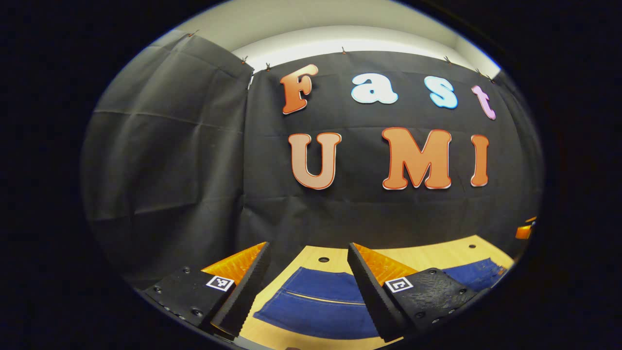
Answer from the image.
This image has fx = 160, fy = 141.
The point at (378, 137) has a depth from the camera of 66.2cm.
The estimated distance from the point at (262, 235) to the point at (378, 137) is 97.1cm.
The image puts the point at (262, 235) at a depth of 95.8cm.
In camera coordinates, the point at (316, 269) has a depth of 62.8cm.
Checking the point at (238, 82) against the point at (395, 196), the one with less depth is the point at (395, 196).
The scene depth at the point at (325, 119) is 75.4cm.
